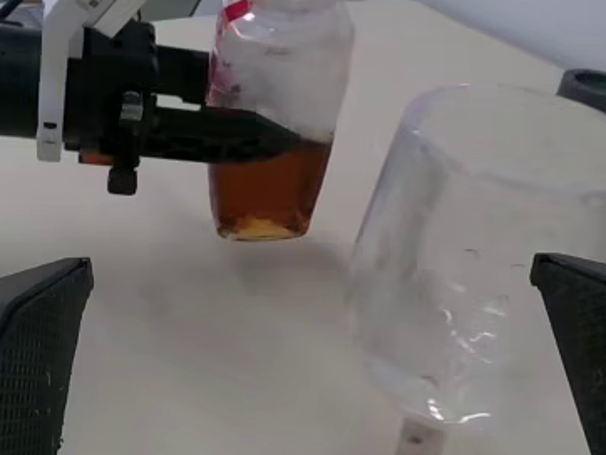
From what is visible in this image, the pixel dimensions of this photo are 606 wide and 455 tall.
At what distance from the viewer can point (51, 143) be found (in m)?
0.281

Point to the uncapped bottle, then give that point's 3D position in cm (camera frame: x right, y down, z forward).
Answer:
(282, 84), at (-0.9, -6.4, 29.3)

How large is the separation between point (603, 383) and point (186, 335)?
0.819ft

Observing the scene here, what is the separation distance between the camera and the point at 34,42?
27.1cm

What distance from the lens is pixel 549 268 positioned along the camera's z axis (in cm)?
10.4

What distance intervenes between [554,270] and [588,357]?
0.015 metres

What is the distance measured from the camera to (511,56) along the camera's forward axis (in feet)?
2.417

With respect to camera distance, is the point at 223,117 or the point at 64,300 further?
the point at 223,117

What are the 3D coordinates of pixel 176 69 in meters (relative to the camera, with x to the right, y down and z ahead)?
(-0.061, -0.076, 0.313)

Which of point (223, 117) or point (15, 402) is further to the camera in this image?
point (223, 117)

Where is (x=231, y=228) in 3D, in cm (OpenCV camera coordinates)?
(-3.7, 0.0, 34.5)

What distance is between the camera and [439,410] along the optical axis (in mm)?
188

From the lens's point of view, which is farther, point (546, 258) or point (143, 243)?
point (143, 243)

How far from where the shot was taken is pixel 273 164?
12.60 inches

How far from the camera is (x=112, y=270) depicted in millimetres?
351

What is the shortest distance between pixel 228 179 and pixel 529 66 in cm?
50.1

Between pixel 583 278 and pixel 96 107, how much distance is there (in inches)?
8.99

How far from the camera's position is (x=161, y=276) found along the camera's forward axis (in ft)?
1.153
